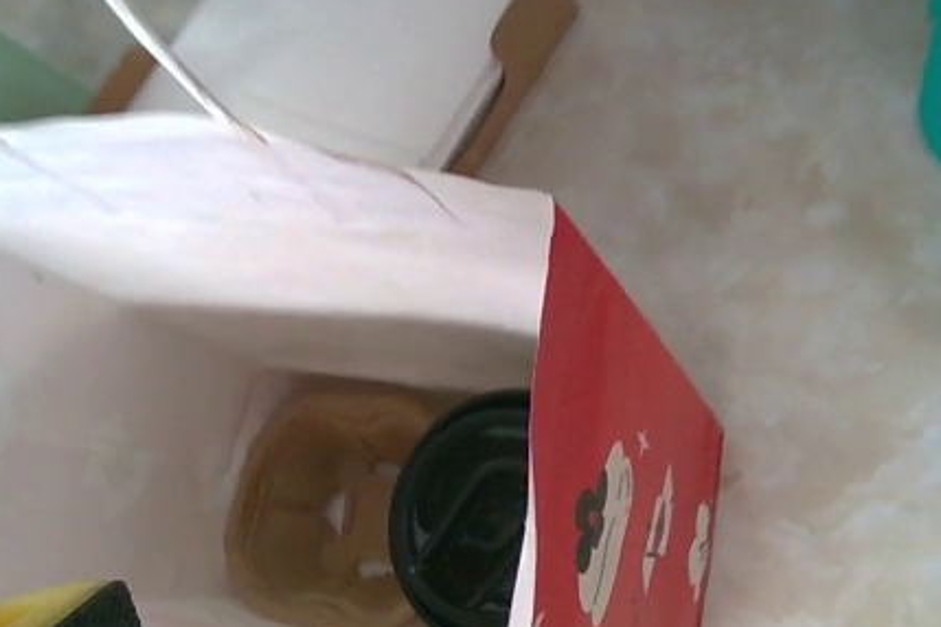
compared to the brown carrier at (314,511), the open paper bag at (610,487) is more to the right in this shot.
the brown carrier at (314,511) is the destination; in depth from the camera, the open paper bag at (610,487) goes farther
